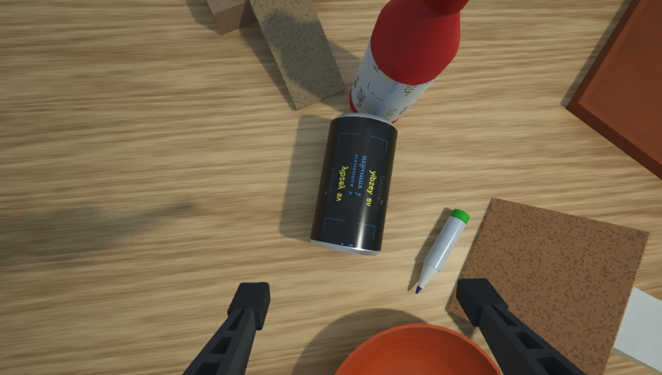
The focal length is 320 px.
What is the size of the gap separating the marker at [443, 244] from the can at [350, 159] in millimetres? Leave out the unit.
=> 56
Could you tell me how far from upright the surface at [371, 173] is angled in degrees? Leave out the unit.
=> 76
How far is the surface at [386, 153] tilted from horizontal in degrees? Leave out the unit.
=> 37
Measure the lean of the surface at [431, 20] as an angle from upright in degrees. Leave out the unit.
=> 27
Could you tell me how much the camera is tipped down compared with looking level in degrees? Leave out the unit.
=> 81
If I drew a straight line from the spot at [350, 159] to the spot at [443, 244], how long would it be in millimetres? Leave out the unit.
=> 135
